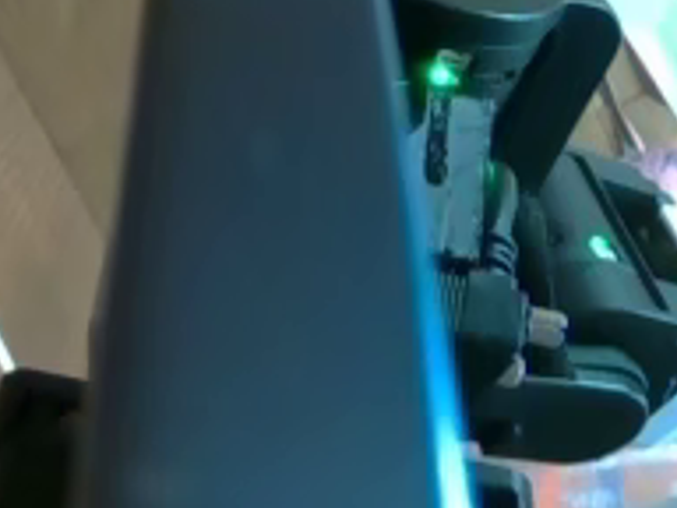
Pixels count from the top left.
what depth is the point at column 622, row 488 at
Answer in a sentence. The depth is 1.098 meters.
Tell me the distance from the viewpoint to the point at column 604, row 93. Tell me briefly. Looks like 0.975 meters.
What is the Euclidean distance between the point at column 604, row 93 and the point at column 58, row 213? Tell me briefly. Estimated: 0.455 meters.
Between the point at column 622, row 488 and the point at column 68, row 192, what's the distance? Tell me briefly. Straight line: 0.574 meters.
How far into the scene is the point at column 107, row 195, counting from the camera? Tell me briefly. Looks like 0.974 meters.
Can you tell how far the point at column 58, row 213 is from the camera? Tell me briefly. Around 0.897 meters.
